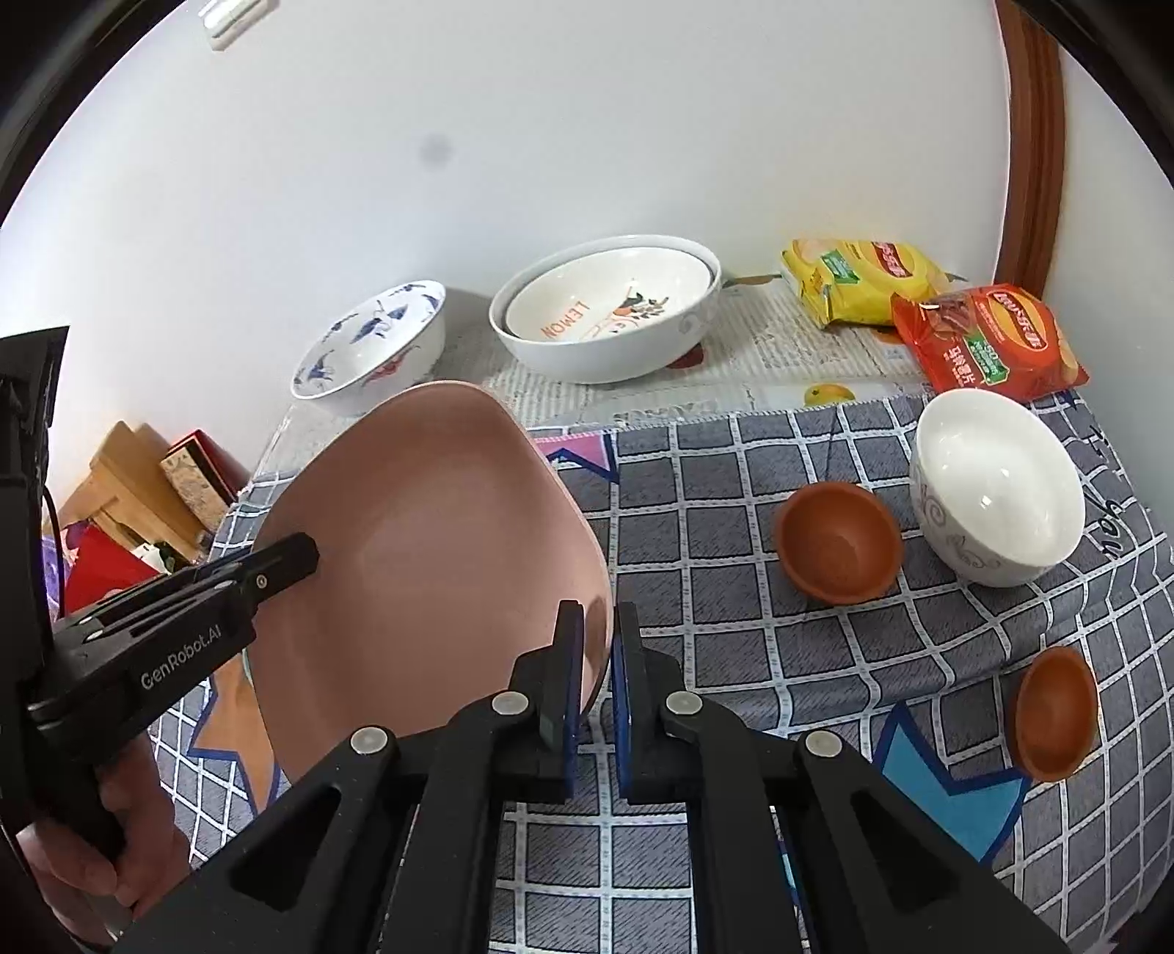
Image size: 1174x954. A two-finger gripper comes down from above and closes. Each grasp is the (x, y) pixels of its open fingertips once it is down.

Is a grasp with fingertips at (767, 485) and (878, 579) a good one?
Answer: No

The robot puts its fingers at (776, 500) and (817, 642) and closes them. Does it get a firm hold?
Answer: Yes

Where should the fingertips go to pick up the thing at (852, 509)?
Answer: [[777, 511], [892, 608]]

